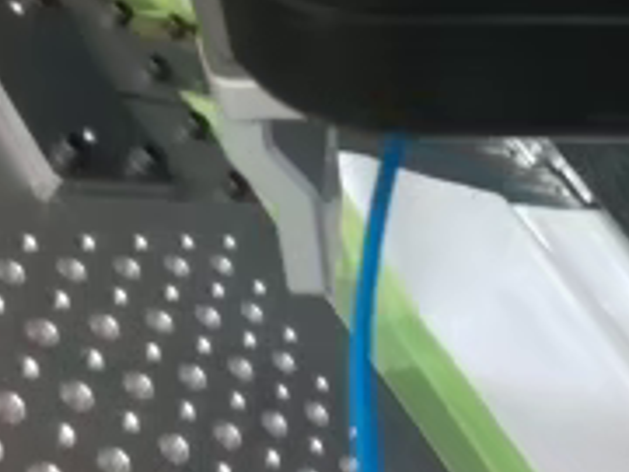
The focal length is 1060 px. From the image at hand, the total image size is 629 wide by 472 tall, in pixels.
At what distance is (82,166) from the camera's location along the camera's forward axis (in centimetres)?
33.5

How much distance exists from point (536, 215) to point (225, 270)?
29.0cm

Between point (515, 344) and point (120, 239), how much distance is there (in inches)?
8.02

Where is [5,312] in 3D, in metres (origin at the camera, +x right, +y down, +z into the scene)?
(-0.077, 0.019, 0.279)

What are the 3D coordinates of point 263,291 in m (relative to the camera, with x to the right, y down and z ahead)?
(-0.017, 0.019, 0.359)

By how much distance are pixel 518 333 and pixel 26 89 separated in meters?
0.238

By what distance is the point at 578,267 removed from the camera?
58.2cm

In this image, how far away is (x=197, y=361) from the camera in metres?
0.312

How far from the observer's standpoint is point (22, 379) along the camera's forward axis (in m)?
0.268

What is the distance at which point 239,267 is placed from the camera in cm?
35.9

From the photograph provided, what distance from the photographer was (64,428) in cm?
26.6

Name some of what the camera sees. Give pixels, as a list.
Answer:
- cable [365, 421]

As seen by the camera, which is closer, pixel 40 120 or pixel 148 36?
pixel 40 120

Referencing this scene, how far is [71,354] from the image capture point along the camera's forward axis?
0.283 meters

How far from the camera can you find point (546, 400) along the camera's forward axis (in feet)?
1.457

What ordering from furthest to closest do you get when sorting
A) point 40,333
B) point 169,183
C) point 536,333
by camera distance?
point 536,333, point 169,183, point 40,333

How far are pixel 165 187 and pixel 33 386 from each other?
107 mm

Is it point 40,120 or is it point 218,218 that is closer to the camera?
point 40,120
